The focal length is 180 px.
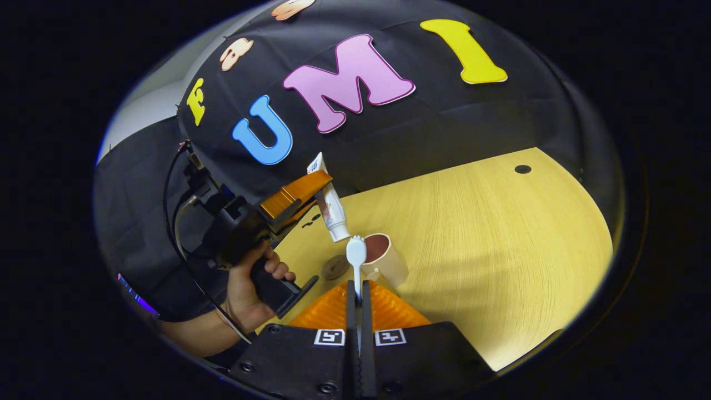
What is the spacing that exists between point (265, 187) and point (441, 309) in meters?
0.919

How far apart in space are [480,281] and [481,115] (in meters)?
0.488

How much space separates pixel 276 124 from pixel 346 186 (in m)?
0.407

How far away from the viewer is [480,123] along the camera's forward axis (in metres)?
0.380

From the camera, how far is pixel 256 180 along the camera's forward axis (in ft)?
2.742

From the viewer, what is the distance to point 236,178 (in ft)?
2.885

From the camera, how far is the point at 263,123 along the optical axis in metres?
0.578

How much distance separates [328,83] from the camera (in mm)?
422

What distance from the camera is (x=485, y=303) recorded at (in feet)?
0.540

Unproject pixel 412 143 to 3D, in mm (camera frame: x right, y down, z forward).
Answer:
(178, -221, 514)

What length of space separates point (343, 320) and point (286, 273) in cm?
15.2

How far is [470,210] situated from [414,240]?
0.154 metres

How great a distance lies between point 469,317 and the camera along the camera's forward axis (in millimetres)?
163

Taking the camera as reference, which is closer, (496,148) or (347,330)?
(347,330)

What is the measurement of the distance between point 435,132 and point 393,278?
0.465 metres

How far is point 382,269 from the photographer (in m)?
0.262

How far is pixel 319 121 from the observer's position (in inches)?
20.93

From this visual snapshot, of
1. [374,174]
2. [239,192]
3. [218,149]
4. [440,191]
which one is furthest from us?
[239,192]

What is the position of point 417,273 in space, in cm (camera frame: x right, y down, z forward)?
(11.4, 14.1, 29.3)

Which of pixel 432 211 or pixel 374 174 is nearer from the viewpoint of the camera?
pixel 432 211

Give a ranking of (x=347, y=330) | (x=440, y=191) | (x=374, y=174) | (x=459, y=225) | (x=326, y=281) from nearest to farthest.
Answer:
(x=347, y=330) < (x=459, y=225) < (x=326, y=281) < (x=440, y=191) < (x=374, y=174)

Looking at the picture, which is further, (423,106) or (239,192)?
(239,192)

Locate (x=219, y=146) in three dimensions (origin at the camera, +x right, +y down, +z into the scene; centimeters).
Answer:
(-76.2, -37.1, 73.1)
